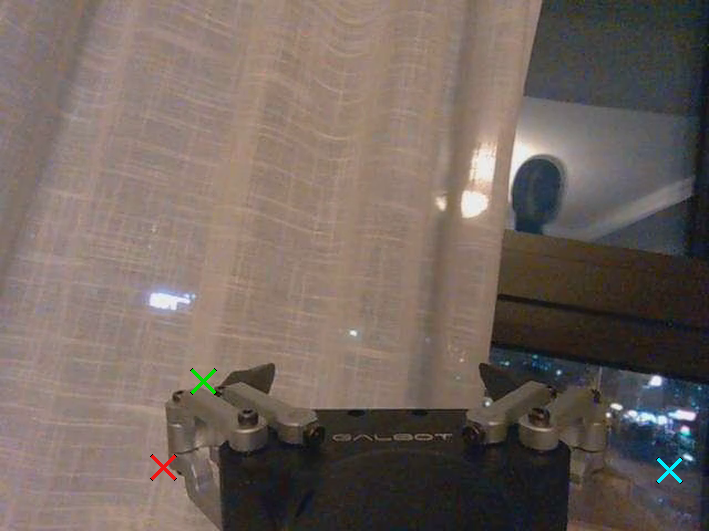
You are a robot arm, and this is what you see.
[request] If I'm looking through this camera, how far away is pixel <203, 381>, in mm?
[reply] 330 mm.
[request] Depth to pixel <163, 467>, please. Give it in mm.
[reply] 346 mm.
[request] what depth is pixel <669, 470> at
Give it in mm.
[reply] 430 mm.
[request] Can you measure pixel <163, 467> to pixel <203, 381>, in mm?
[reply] 85 mm.
